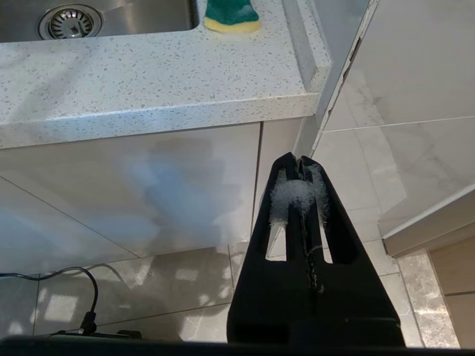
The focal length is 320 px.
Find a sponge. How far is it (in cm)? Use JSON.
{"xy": [231, 15], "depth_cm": 31.6}
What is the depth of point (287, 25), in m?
0.332
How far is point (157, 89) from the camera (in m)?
0.296
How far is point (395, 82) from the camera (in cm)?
27.9
